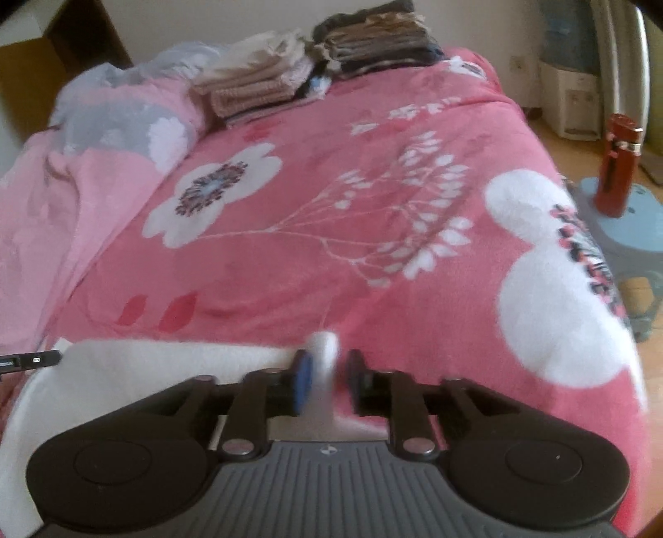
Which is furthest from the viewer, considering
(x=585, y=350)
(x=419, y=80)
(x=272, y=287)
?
(x=419, y=80)

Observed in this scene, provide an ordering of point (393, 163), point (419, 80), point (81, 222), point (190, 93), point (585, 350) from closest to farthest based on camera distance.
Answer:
1. point (585, 350)
2. point (393, 163)
3. point (81, 222)
4. point (419, 80)
5. point (190, 93)

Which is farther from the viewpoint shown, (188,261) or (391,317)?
(188,261)

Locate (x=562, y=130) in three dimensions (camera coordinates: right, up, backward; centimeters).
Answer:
(109.6, 71.2, -100.5)

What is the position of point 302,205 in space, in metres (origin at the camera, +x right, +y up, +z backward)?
(-0.026, 0.075, -0.297)

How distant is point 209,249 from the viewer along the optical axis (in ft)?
1.037

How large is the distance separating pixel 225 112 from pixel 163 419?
0.748 metres

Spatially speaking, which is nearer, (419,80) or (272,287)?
(272,287)

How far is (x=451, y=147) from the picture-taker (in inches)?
10.72

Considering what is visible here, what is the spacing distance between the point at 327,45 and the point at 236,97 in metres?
0.243

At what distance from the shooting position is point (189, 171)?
20.86 inches

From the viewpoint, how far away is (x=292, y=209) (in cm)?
29.9

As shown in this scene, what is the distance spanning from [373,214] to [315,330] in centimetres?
11.2

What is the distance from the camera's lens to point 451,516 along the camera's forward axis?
0.036 metres

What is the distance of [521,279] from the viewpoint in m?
0.160

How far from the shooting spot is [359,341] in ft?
0.571

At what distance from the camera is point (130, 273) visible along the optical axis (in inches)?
14.00

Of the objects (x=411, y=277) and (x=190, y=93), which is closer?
(x=411, y=277)

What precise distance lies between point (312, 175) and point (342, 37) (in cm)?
48.0

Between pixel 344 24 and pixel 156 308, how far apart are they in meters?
0.675

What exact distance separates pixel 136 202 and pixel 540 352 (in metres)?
0.610

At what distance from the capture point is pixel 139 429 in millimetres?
55

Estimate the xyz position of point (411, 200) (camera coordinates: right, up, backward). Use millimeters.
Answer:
(68, 67, -240)
